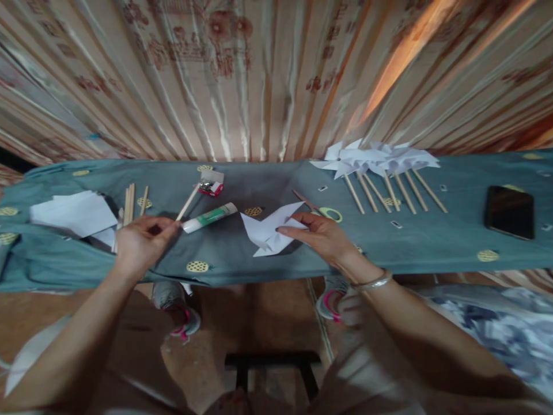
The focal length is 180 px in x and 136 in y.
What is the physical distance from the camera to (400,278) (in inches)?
34.79

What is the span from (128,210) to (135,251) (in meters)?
0.203

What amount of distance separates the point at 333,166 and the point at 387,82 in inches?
14.88

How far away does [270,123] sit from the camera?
1.888 feet

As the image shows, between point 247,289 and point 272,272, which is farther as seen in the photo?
point 247,289

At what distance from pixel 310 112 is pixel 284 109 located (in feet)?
0.264

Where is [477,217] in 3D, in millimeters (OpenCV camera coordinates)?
(424, 31, 462)

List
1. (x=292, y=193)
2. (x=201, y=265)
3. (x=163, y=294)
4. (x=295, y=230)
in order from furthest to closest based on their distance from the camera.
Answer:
(x=163, y=294) > (x=292, y=193) > (x=201, y=265) > (x=295, y=230)

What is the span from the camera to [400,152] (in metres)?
0.472

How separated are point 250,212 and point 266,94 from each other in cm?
41.5

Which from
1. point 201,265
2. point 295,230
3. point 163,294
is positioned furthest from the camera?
point 163,294

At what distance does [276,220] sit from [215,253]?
155 millimetres

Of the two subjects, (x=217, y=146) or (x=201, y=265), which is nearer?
(x=201, y=265)

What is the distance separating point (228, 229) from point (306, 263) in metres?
0.176

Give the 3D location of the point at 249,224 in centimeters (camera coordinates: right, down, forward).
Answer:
(-4.2, 3.5, 27.7)

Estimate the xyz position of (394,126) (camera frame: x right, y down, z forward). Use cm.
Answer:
(40.3, -37.0, 72.4)

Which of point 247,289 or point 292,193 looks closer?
point 292,193

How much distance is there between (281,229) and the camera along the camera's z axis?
0.933ft

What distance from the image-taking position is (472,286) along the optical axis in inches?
19.65

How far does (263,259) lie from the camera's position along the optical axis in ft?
1.128

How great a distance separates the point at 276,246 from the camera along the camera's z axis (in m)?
0.292

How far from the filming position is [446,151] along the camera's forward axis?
87.5 centimetres

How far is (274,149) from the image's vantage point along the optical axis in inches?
26.67
